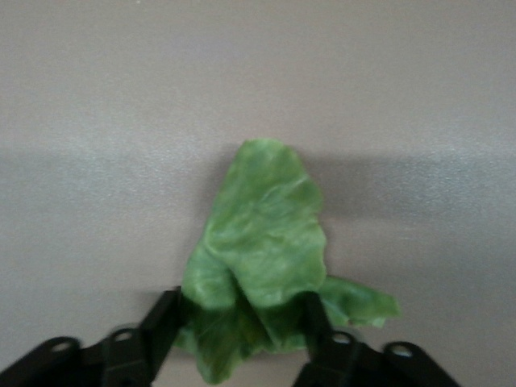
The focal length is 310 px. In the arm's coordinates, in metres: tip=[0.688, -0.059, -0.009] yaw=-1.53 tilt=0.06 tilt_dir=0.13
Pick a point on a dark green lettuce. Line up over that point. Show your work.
Dark green lettuce: at (256, 255)
Spot straight below the gripper: (240, 315)
Offset right in the image ≈ 0.011 m
Offset up in the image ≈ 0.039 m
Image right, in the arm's axes = (cos(yaw), sin(yaw)) = (cos(-1.53), sin(-1.53)) = (0.041, -0.999)
Image up, in the arm's axes = (-sin(yaw), cos(yaw)) = (0.999, 0.041)
Move = offset right · image right + offset up · image up = 0.011 · (0.041, -0.999) + 0.039 · (0.999, 0.041) = (0.039, -0.009) m
Goal = tip + move = (0.688, -0.059) + (0.039, -0.009) = (0.727, -0.068) m
Distance to move = √(0.039² + (-0.009)²) = 0.040 m
Lined up before the move (within 0.02 m)? 0.040 ≥ 0.02, so no
